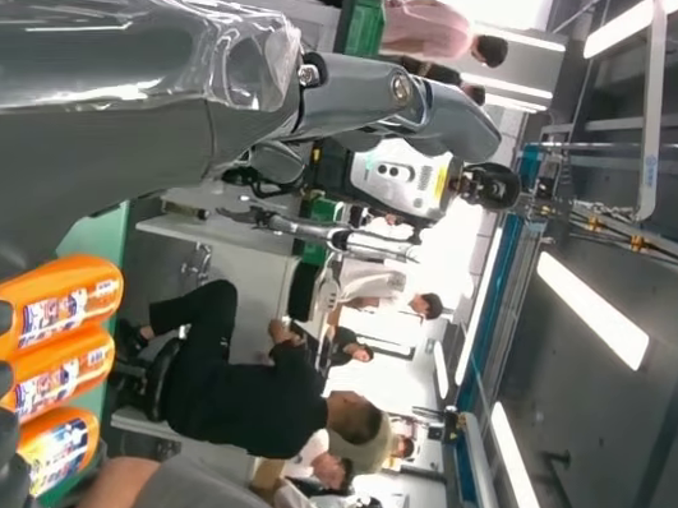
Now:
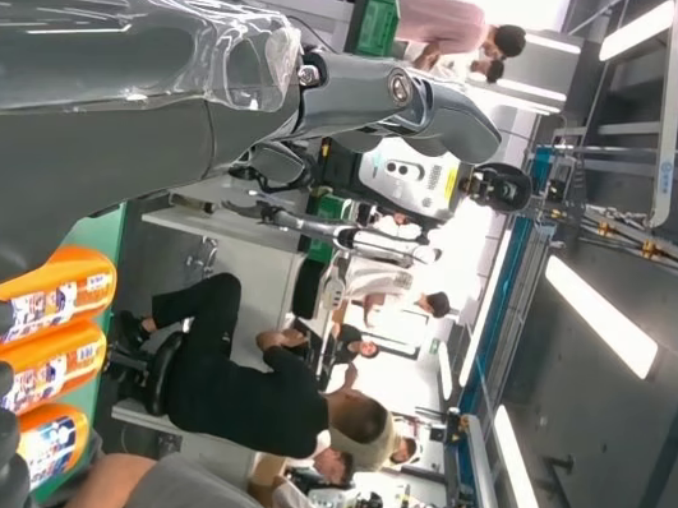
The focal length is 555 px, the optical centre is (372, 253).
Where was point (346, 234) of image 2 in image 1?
[340, 236]
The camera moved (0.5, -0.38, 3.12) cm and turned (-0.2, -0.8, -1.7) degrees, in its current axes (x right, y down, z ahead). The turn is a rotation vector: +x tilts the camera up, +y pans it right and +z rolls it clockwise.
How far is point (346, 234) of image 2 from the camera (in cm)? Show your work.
In image 1: (340, 236)
Lens distortion: small
Without the rotation = (340, 236) rotated by (0.2, 0.8, 1.7) degrees = (348, 233)
Shift in x = 348 - 346 = 2 px, too small to triangulate
Estimated depth ≈ 209.8 cm
